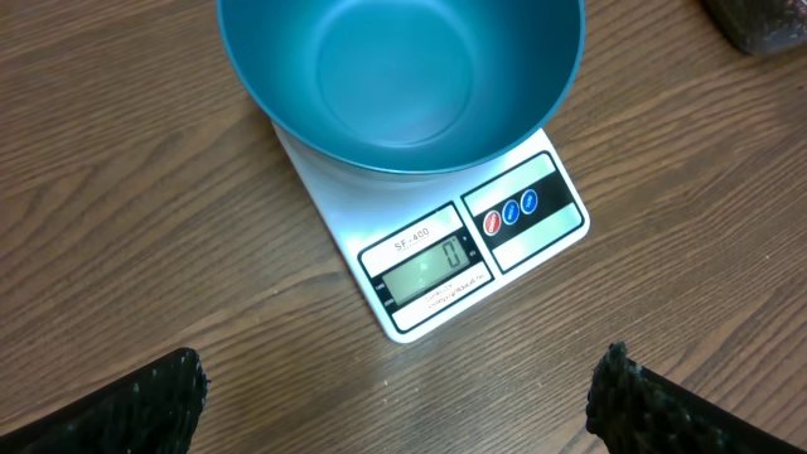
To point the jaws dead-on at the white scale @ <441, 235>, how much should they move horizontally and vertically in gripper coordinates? The sideways and vertical offset from the gripper's axis to the white scale @ <441, 235> is 0.023 m right and 0.041 m down.
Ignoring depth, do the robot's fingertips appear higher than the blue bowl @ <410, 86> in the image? No.
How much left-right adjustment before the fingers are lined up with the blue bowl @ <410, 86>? I'd say 0.003 m right.
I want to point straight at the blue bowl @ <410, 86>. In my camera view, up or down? It has to go up to point at the blue bowl @ <410, 86>.
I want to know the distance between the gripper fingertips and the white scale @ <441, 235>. 0.158 m from the fingertips.
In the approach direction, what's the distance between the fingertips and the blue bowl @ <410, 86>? About 0.184 m.
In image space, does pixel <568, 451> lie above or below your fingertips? In the photo, pixel <568, 451> is below the fingertips.
